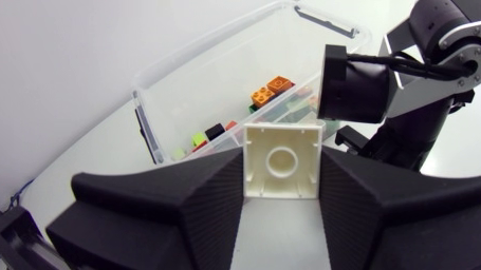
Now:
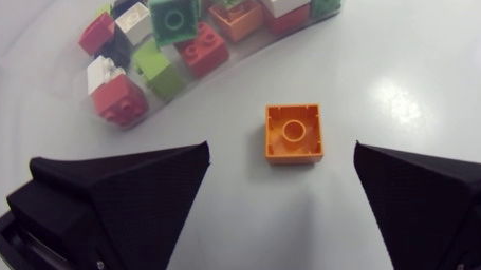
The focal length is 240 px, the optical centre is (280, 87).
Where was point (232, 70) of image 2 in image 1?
hidden
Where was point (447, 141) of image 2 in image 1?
hidden
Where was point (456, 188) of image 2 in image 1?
on the gripper
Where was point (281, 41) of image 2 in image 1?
hidden
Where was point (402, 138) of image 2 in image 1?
hidden
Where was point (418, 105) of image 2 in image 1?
hidden
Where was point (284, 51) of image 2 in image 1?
hidden
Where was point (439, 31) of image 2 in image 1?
hidden
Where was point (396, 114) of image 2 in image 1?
hidden
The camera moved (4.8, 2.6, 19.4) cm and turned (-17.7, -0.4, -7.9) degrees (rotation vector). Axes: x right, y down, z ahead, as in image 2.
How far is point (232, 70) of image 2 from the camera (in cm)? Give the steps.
In image 1: hidden, so can't triangulate
Depth ≈ 18.1 cm
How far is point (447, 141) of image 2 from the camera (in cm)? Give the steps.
In image 1: hidden, so can't triangulate
Depth ≈ 14.2 cm
